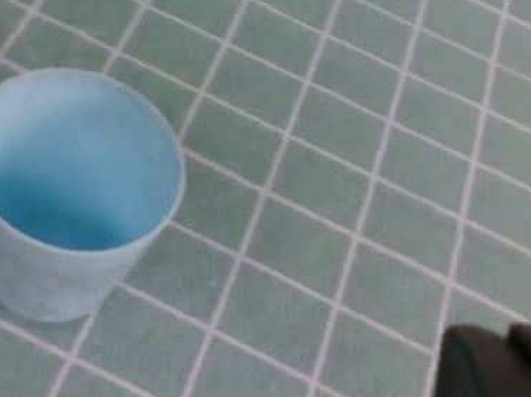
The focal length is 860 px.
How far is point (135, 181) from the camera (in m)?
0.34
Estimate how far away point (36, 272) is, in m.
0.30
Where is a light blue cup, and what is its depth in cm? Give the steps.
Pixel: (73, 161)
Edges: (58, 69), (95, 308)
Size in pixels = √((95 - 58)² + (308 - 69)²) = 242 px
Physical size ≈ 10.0 cm
Distance = focal length · physical size / size in pixels = 860 · 10.0 / 242 = 35.5 cm
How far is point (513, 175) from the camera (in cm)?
47.5
